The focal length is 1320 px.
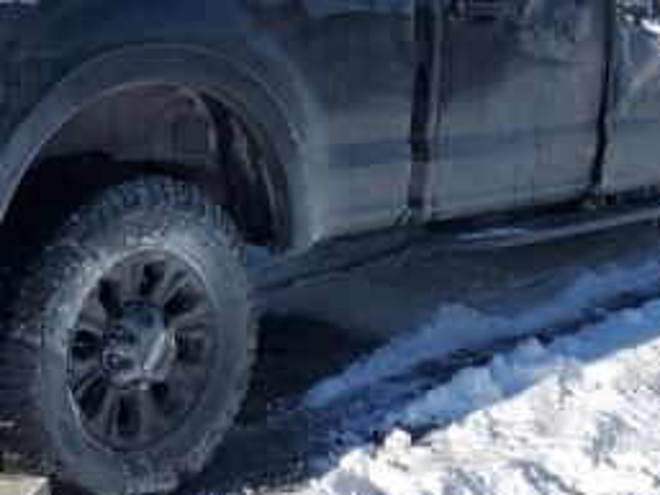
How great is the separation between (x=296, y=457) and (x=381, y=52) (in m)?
1.31

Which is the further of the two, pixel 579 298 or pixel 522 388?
pixel 579 298

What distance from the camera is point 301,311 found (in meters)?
5.67

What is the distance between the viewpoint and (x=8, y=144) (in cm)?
316

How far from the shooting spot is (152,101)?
3877mm

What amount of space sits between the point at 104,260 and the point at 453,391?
155 cm

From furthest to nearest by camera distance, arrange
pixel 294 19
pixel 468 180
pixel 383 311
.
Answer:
pixel 383 311, pixel 468 180, pixel 294 19

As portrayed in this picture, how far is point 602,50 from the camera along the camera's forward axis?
5.42 m

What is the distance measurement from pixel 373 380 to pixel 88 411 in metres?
1.43

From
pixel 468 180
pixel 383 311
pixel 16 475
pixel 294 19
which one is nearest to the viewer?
pixel 16 475

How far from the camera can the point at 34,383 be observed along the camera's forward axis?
327cm

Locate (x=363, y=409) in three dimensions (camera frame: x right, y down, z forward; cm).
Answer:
(10, 52, 444)

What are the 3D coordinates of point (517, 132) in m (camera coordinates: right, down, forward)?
(0.68, -0.43, 4.98)

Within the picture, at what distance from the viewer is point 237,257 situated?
3778mm

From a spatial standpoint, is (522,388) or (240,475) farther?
(522,388)

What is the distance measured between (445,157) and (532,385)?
32.2 inches

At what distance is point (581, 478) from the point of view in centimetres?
385

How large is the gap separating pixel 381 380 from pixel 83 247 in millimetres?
1667

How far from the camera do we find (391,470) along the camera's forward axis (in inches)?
149

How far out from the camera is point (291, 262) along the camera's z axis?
4.44 m

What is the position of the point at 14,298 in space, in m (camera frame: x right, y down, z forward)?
(-0.79, 0.13, 3.27)

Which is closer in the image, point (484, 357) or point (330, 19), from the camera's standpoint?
point (330, 19)

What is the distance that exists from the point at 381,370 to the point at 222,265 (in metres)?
1.28
